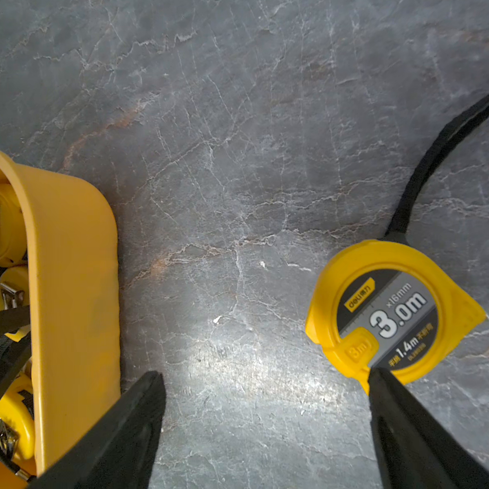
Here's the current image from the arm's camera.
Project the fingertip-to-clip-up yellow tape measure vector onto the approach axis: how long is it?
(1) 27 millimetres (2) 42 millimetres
1
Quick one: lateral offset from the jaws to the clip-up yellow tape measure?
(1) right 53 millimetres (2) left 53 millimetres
1
